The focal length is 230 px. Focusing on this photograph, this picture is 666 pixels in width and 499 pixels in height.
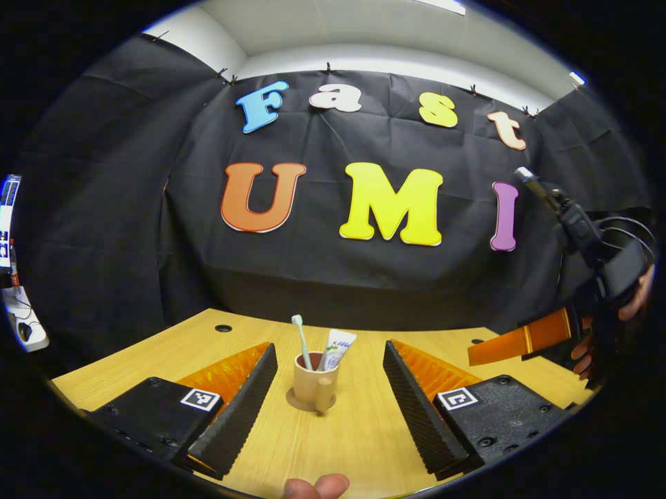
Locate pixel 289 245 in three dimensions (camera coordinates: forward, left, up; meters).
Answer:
(0.688, 0.136, 0.014)

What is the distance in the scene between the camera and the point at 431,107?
2.233 feet

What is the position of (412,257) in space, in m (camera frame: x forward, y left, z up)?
(0.678, -0.254, -0.028)

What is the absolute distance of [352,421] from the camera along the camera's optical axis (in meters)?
0.26

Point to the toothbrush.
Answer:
(301,340)

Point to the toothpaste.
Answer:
[336,346]

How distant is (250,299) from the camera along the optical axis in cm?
69.1

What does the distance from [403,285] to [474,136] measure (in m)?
0.76

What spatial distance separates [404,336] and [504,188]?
28.33 inches

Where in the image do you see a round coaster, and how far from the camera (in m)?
(296, 401), 0.297 m

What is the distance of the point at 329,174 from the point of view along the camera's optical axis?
703 mm

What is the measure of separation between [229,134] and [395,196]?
683mm

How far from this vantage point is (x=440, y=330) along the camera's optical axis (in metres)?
0.71

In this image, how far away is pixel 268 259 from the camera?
68.3 cm

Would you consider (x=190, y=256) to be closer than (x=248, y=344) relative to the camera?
No

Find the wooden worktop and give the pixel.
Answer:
[351,443]

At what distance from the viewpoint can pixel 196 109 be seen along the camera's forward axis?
0.63 metres

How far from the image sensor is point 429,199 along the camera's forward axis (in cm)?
67.3

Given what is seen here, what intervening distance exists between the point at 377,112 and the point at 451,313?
0.91 m
